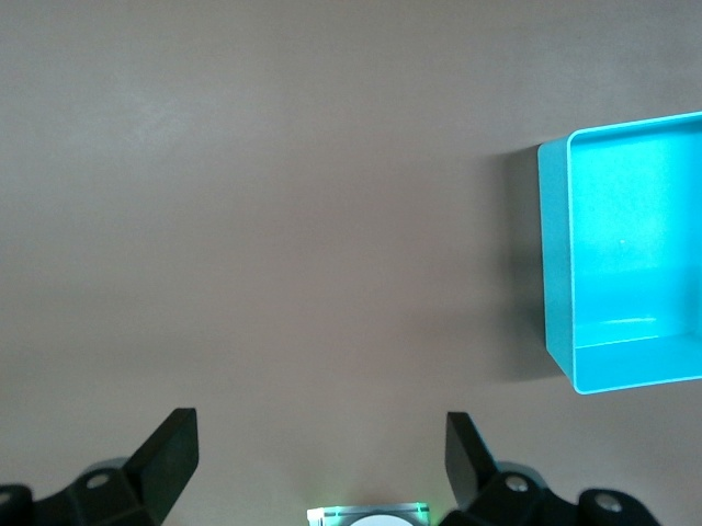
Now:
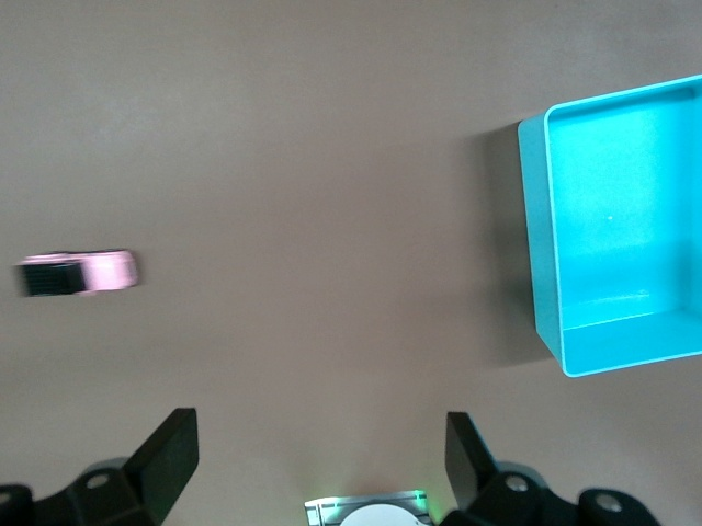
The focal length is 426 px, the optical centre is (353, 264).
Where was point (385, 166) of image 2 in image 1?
[408, 179]
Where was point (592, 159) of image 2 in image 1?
[608, 184]
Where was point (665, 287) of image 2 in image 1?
[673, 312]
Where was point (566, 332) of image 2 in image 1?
[578, 350]
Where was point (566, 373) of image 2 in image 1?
[577, 389]
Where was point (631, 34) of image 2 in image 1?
[649, 68]
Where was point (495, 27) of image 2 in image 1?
[521, 54]
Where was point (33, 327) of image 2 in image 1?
[51, 318]
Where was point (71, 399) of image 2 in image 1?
[83, 393]
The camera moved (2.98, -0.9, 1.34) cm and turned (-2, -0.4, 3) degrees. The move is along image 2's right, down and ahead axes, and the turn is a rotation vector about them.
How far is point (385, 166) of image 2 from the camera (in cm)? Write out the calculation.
Match in image 1: (408, 179)
Lens distortion: small
With the camera's turn undone = (408, 179) rotated by (2, 0.4, -3) degrees = (407, 160)
Disparity in x = 407 − 385 = 22 px
Pixels from centre = 407 − 353 = 54 px
Depth = (focal length × move right − pixels from centre × move ahead) ÷ disparity = (426 × 2.98 − 54 × 1.34) ÷ 22 = (1269.48 − 72.36) ÷ 22 = 1197.12 ÷ 22 = 54.4 cm
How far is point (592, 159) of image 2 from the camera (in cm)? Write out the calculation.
Match in image 1: (608, 184)
Lens distortion: small
With the camera's turn undone = (608, 184) rotated by (2, 0.4, -3) degrees = (609, 155)
Disparity in x = 609 − 592 = 17 px
Pixels from centre = 609 − 353 = 256 px
Depth = (focal length × move right − pixels from centre × move ahead) ÷ disparity = (426 × 2.98 − 256 × 1.34) ÷ 17 = (1269.48 − 343.04) ÷ 17 = 926.44 ÷ 17 = 54.5 cm
